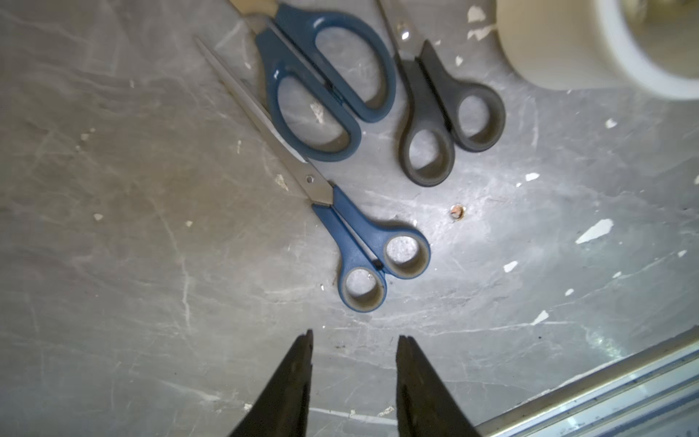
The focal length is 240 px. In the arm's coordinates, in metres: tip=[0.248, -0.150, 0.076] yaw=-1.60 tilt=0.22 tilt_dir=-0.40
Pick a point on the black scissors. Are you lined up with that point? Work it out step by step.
Black scissors: pixel (438, 93)
Spot straight below the gripper: (342, 270)
Error right in the image ≈ 0.051 m
Error up in the image ≈ 0.097 m
Image right, in the arm's axes = (cos(yaw), sin(yaw)) = (cos(-1.60), sin(-1.60)) = (-0.029, -1.000)
Image up, in the arm's axes = (-sin(yaw), cos(yaw)) = (1.000, -0.029)
Move = error right × image right + error up × image up = 0.051 × (-0.029, -1.000) + 0.097 × (1.000, -0.029) = (0.096, -0.054) m
New position = tip + move = (0.248, -0.150) + (0.096, -0.054) = (0.344, -0.204) m
Distance to move = √(0.096² + (-0.054)²) = 0.110 m
Lined up (within 0.02 m)? 0.110 ≥ 0.02, so no
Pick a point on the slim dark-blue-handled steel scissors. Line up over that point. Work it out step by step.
Slim dark-blue-handled steel scissors: pixel (295, 24)
Spot straight below the gripper: (342, 270)
Error right in the image ≈ -0.022 m
Error up in the image ≈ 0.124 m
Image right, in the arm's axes = (cos(yaw), sin(yaw)) = (cos(-1.60), sin(-1.60)) = (-0.029, -1.000)
Image up, in the arm's axes = (-sin(yaw), cos(yaw)) = (1.000, -0.029)
Move = error right × image right + error up × image up = -0.022 × (-0.029, -1.000) + 0.124 × (1.000, -0.029) = (0.125, 0.018) m
New position = tip + move = (0.248, -0.150) + (0.125, 0.018) = (0.373, -0.132) m
Distance to move = √(0.125² + 0.018²) = 0.126 m
Already lined up (within 0.02 m)? 0.126 ≥ 0.02, so no
